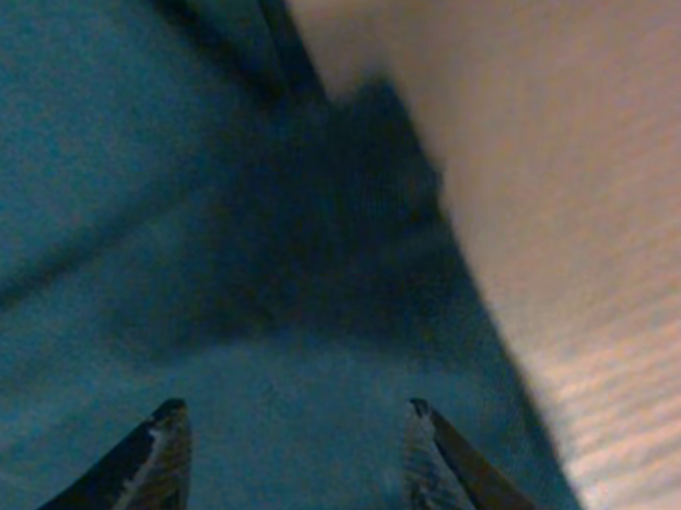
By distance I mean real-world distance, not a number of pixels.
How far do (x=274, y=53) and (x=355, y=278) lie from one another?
0.210 feet

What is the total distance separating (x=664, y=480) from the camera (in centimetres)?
14.4

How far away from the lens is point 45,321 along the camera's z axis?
0.465 feet

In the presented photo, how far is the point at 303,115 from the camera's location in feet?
0.45

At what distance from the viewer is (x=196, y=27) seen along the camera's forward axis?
5.31 inches

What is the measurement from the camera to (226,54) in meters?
0.14

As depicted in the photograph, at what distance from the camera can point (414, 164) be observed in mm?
138

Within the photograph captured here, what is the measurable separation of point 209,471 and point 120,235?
7.2cm

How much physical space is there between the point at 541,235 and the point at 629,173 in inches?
1.04

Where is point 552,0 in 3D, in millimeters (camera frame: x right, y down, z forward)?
(53, -64, 134)

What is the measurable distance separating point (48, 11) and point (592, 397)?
18.1 centimetres

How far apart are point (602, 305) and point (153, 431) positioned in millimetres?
116

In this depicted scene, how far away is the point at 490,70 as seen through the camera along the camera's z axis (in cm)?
13.6

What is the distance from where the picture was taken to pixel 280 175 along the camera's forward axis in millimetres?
138

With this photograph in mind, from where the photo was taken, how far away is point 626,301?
0.14m

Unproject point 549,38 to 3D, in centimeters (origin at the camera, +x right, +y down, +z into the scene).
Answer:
(5.3, -5.5, 13.5)

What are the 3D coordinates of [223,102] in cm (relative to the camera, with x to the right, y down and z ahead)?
(-3.2, -4.1, 13.7)

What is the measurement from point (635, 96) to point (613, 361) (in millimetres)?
69
